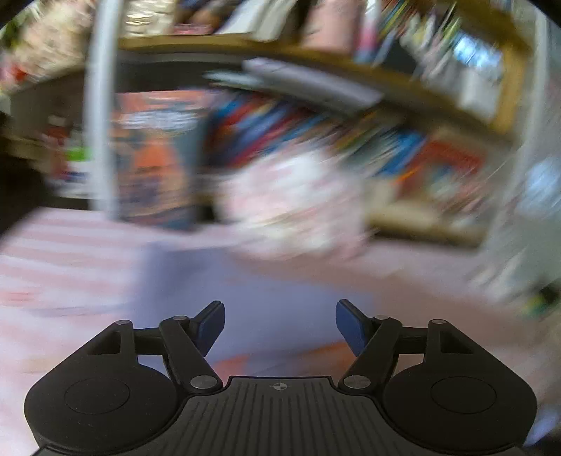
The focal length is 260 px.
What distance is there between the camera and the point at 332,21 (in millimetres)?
302

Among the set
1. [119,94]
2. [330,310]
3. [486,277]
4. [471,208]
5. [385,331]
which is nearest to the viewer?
[385,331]

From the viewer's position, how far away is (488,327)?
0.299 meters

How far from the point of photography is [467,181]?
50.8 centimetres

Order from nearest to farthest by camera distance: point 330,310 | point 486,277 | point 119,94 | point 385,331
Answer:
point 385,331, point 330,310, point 119,94, point 486,277

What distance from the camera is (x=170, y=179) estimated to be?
386 mm

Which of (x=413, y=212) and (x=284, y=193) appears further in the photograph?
(x=413, y=212)

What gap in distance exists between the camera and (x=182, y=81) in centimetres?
44.7

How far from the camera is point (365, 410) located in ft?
0.159

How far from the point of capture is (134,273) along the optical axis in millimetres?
303

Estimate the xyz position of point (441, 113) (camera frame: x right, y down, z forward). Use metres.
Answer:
(0.365, -0.293, 0.461)

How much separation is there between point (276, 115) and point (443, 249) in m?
0.448

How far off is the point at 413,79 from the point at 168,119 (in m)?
0.426

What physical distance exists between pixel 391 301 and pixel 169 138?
1.348 ft

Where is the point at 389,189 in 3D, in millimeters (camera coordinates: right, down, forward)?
(225, -111, 509)

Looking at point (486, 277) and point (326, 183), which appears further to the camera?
point (486, 277)

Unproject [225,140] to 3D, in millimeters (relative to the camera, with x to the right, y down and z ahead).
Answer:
(-110, -198, 478)

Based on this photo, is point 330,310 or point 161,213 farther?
point 161,213

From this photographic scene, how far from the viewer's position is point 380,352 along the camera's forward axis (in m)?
0.074

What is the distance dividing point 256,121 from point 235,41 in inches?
6.57

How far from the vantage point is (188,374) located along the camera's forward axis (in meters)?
0.062

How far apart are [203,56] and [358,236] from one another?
17.73 inches

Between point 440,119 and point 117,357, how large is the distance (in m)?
0.657
